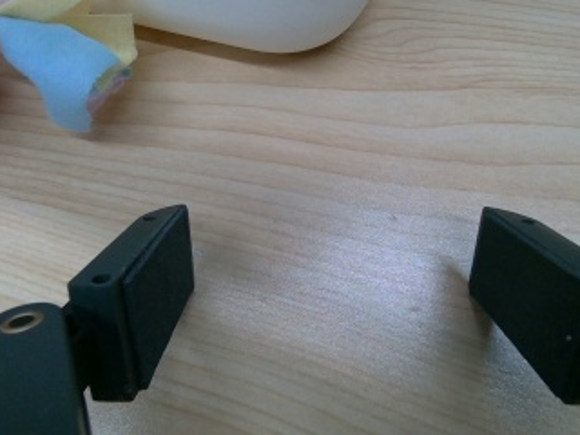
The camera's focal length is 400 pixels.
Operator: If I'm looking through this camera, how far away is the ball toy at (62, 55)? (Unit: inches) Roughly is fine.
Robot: 4in.
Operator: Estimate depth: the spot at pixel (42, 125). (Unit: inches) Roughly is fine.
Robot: 5in.
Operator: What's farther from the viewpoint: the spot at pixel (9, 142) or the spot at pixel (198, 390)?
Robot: The spot at pixel (9, 142).
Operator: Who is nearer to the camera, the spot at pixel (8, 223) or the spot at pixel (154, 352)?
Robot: The spot at pixel (154, 352).
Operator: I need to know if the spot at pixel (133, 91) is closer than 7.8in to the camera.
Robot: Yes.
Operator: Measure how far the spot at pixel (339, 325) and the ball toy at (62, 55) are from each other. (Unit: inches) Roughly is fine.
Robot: 4in.
